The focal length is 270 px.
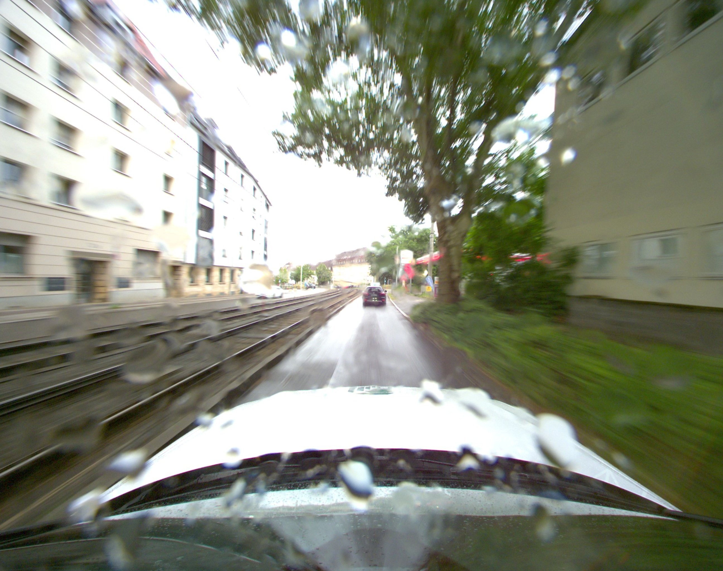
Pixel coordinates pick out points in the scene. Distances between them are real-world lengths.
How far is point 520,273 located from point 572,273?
5.59 ft

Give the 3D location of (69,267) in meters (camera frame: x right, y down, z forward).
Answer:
(-16.21, -0.87, 14.75)

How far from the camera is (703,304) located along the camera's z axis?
17.3 feet

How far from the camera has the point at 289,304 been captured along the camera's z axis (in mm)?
20109

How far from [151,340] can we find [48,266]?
42.2 ft

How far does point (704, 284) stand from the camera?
20.7 ft

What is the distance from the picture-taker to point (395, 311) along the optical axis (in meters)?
15.0

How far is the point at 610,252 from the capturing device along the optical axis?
8.70 m

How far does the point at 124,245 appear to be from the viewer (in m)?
18.1

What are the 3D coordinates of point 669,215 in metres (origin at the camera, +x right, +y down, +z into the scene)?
(7.87, -1.75, 7.03)

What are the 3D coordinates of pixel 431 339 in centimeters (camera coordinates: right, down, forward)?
(173, 146, 719)

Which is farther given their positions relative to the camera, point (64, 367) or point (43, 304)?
point (43, 304)

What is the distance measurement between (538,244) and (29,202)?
74.8ft

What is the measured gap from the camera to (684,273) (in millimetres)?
6679

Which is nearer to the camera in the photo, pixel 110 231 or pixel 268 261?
pixel 110 231

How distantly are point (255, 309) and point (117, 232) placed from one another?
10.6 m

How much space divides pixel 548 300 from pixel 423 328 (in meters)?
4.98

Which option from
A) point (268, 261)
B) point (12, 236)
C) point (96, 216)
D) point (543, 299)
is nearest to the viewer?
point (543, 299)

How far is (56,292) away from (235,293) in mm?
19874

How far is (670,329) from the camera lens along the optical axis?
5823mm

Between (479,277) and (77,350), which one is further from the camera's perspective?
(479,277)

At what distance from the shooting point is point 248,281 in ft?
125

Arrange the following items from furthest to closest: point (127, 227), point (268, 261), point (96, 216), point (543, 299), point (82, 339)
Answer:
point (268, 261), point (127, 227), point (96, 216), point (543, 299), point (82, 339)
